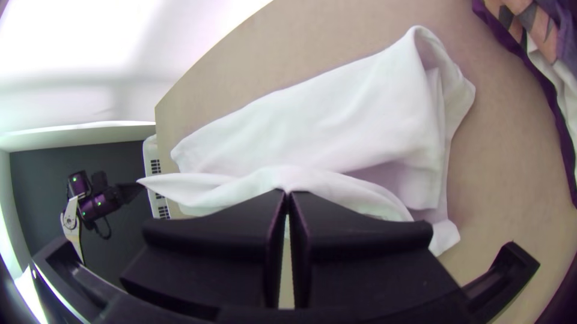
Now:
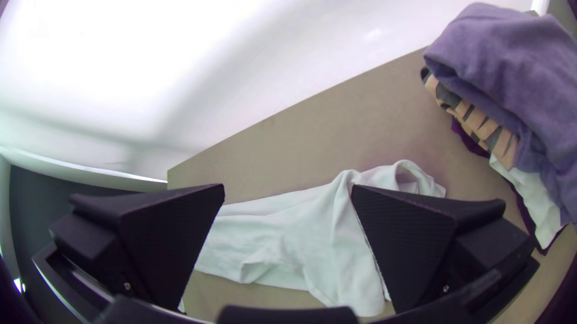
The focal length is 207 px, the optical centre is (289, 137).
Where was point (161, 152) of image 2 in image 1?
[146, 87]
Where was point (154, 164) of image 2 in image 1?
[142, 104]
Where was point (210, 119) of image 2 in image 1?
[188, 35]
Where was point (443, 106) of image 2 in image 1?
out of view
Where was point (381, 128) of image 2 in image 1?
[383, 7]
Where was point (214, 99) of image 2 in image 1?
[189, 9]
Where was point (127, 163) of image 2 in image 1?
[114, 109]
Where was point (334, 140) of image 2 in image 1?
[324, 25]
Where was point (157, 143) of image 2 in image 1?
[139, 77]
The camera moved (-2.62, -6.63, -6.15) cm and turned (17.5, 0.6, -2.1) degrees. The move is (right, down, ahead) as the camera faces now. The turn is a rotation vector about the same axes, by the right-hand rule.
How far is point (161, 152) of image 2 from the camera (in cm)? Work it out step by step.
Same point in image 1: (146, 87)
Lens distortion: too large to triangulate
Depth ≈ 65.9 cm
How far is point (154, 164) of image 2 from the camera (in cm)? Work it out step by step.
Same point in image 1: (142, 104)
Lens distortion: too large to triangulate
Depth ≈ 75.8 cm
